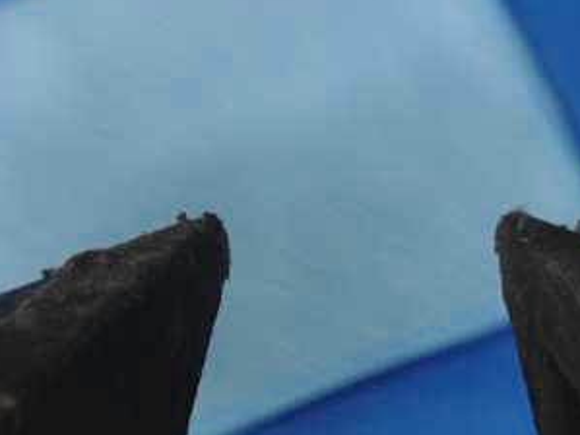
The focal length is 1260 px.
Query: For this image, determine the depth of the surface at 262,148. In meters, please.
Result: I'd estimate 0.353 meters.
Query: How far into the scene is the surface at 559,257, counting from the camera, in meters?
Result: Roughly 0.129 meters.
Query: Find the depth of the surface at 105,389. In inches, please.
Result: 4.4 inches from the camera.
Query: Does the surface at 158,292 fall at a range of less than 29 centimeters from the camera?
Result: yes
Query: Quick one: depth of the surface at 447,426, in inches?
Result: The camera is 12.6 inches from the surface at 447,426.
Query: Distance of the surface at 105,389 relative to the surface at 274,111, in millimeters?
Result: I'd say 249 millimeters.
